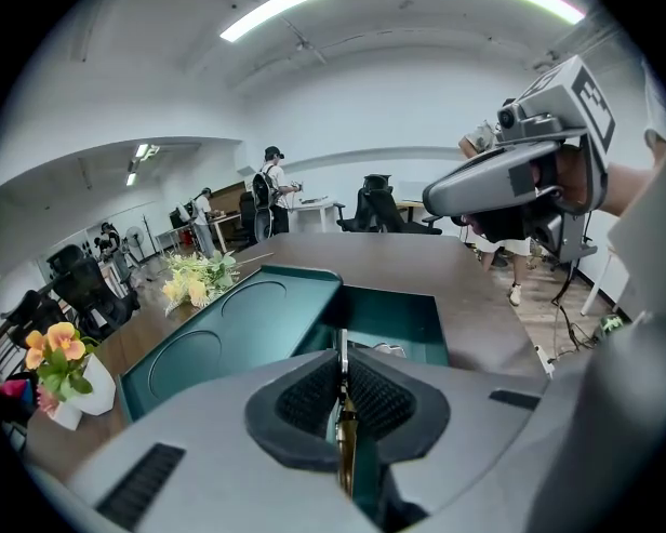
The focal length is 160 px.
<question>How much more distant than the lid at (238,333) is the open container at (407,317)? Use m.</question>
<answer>0.05 m</answer>
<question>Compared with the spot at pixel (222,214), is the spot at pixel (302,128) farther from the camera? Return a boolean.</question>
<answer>false</answer>
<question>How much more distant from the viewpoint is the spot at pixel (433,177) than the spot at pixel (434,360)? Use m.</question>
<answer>1.75 m</answer>
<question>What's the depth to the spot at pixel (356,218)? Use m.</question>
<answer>1.99 m</answer>
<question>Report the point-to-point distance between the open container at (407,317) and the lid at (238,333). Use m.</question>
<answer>0.19 m</answer>
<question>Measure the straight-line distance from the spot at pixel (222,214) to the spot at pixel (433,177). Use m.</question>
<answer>4.20 m</answer>
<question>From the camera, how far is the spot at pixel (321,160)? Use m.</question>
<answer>2.28 m</answer>
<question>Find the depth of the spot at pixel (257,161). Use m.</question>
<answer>2.49 m</answer>
